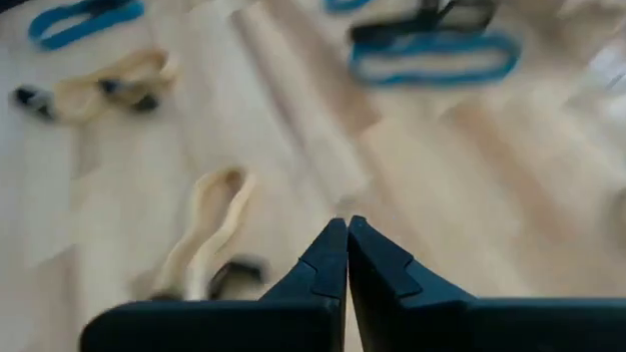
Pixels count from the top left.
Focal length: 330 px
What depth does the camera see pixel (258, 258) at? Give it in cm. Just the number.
26.4
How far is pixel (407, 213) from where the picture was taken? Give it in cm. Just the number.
25.8
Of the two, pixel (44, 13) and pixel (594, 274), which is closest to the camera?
pixel (594, 274)
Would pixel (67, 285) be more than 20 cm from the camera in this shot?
Yes
